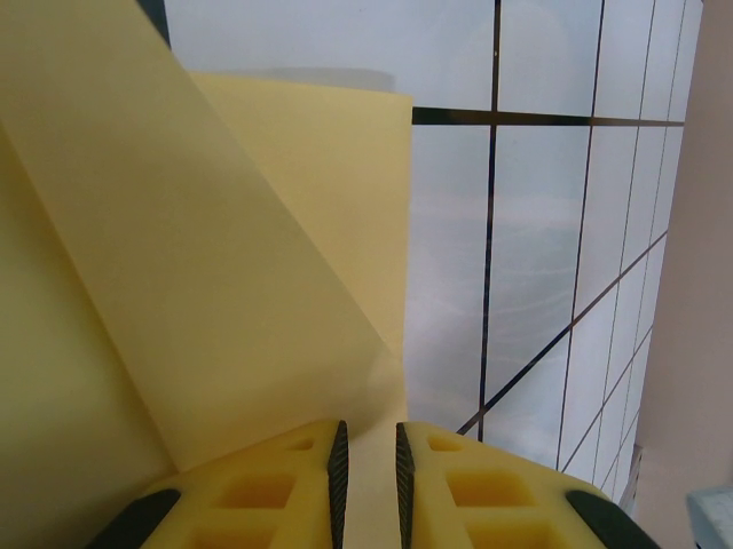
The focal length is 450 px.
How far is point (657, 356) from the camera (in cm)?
54.2
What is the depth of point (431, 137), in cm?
11.1
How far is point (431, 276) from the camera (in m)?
0.121
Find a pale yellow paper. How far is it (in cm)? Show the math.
Pixel: (245, 342)
Edges: (111, 336), (288, 212)
Apparent size = sqrt((288 - 111)^2 + (336 - 212)^2) = 216 px
True size: about 3.2 cm
Depth = focal length * true size / apparent size = 450 * 3.2 / 216 = 6.7 cm
